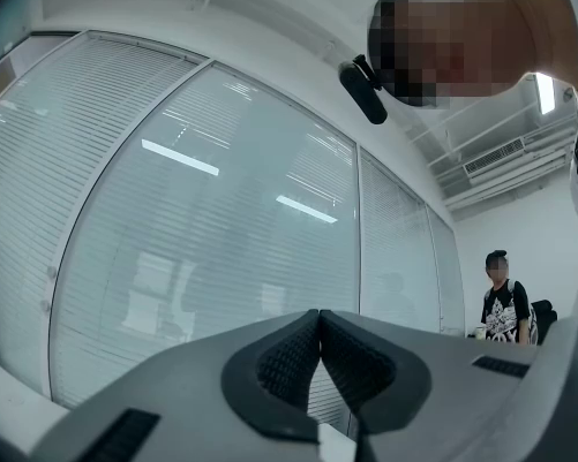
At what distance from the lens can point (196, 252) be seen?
484mm

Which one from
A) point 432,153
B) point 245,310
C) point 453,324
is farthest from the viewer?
point 432,153

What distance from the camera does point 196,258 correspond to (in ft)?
1.576

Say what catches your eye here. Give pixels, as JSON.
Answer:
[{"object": "person", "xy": [509, 296]}]

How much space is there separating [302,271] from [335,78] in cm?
173.3

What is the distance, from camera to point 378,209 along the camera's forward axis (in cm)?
94.9

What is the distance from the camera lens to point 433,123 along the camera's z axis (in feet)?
4.696

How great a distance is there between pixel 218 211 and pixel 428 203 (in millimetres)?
1907

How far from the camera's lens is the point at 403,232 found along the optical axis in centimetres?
102.0

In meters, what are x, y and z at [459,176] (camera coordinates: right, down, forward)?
(2.483, -0.810, 1.773)

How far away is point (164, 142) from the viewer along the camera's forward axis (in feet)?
1.658

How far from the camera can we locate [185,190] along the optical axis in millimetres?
510

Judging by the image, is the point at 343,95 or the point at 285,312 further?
the point at 343,95

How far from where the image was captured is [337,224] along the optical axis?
75.6cm

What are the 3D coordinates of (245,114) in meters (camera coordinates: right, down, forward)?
(-0.210, -0.516, 0.695)

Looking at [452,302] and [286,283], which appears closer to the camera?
[286,283]

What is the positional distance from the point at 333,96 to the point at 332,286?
1377mm

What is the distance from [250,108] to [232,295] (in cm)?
78.7
